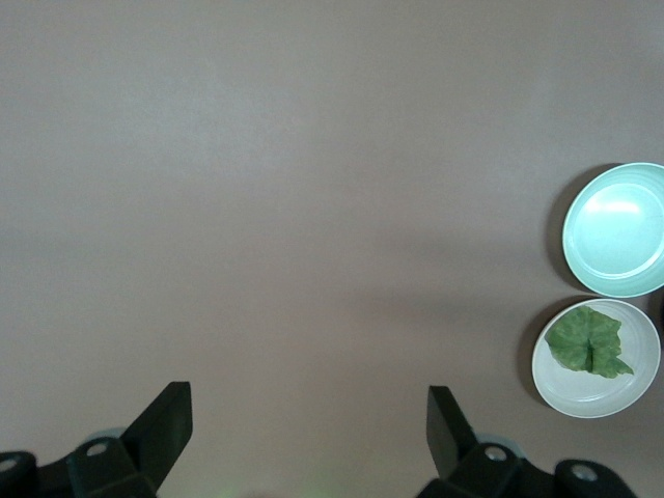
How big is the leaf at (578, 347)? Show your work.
Real size ≈ 10.2 cm
Edges: (552, 354), (618, 337)
Size in pixels = √((618 − 552)² + (354 − 337)²) = 68 px
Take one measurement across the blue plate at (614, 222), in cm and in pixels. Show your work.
Real size ≈ 18.7 cm
Edges: (613, 169), (613, 296)
Size in pixels = 296 − 169 = 127 px
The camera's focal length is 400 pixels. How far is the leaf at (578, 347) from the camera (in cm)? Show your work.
Depth = focal length × real size / size in pixels = 400 × 10.2 / 68 = 60.0 cm
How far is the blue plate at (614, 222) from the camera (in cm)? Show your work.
Depth = focal length × real size / size in pixels = 400 × 18.7 / 127 = 58.9 cm
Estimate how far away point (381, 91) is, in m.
0.56
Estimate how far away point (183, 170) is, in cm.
58.4
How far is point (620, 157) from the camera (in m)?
0.58
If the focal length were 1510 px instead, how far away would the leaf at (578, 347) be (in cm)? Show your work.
Depth = focal length × real size / size in pixels = 1510 × 10.2 / 68 = 226.5 cm
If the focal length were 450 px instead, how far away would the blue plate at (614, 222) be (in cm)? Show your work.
Depth = focal length × real size / size in pixels = 450 × 18.7 / 127 = 66.3 cm
